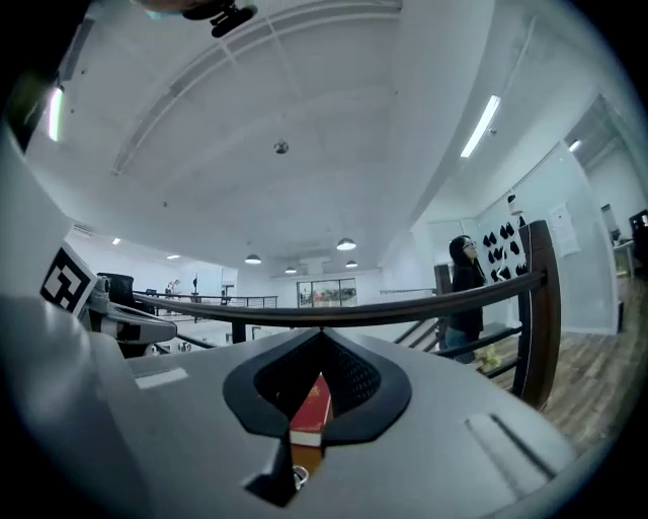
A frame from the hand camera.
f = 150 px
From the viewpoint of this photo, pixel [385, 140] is two hundred twenty-eight centimetres away.
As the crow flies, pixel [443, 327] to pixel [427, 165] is one hundred ninety-six centimetres.
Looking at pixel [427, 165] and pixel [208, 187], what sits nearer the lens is pixel [427, 165].
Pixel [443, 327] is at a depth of one hundred fifty-three centimetres.
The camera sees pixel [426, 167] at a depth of one hundred forty-one centimetres.
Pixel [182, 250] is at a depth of three hundred seventy-five centimetres.
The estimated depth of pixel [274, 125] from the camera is one hundred eighty-seven centimetres.
